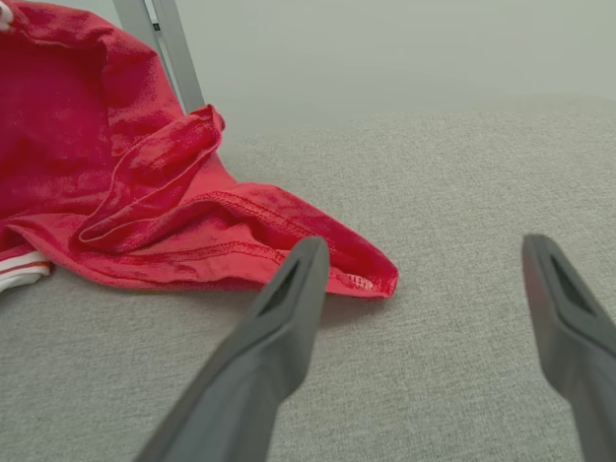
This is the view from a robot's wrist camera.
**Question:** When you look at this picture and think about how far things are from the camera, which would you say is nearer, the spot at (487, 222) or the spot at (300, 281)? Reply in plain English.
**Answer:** Between the spot at (300, 281) and the spot at (487, 222), the nearer to the camera turns out to be the spot at (300, 281).

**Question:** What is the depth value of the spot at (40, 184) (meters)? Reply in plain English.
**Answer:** Judging by eye, the spot at (40, 184) is 0.342m from the camera.

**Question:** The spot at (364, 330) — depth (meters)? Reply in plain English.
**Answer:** The z-distance from the camera to the spot at (364, 330) is 0.247m.

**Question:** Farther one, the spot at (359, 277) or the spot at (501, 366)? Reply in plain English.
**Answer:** Of the two, the spot at (359, 277) and the spot at (501, 366), the farther is the spot at (359, 277).

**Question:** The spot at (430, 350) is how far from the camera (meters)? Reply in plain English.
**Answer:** The photo places the spot at (430, 350) at a depth of 0.231m.

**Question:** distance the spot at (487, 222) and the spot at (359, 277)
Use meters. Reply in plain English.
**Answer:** Taking depth into account, the spot at (487, 222) and the spot at (359, 277) are 0.100m apart.

